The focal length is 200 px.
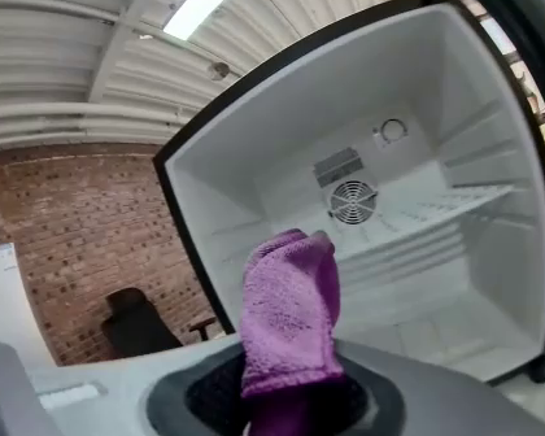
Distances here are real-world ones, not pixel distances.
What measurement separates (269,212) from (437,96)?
1.117 feet

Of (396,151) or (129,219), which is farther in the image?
(129,219)

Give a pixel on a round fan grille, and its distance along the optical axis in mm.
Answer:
[352,205], 321 mm

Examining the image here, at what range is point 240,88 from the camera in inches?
7.04

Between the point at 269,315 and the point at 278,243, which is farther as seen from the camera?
the point at 278,243

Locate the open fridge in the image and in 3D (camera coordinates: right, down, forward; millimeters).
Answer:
(287, 190), at (30, -56, 389)

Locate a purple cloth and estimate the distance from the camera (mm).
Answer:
[287,353], 68 mm

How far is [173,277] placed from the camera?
157.5 centimetres

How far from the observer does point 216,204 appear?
0.288 meters

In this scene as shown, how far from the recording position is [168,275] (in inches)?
60.67

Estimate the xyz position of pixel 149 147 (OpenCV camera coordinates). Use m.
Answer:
(-1.293, -0.769, 1.858)

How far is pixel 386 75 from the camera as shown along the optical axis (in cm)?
20.0

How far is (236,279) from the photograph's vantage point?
263mm

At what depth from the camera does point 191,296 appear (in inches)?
64.12

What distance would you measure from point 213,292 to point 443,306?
15.46 inches

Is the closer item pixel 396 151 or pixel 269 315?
pixel 269 315

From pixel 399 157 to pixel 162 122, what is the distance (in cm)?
209.4

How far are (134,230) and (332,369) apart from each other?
1841 millimetres

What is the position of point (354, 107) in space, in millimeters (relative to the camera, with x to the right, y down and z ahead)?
(123, -171, 267)

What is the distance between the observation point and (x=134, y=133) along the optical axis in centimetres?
158.9
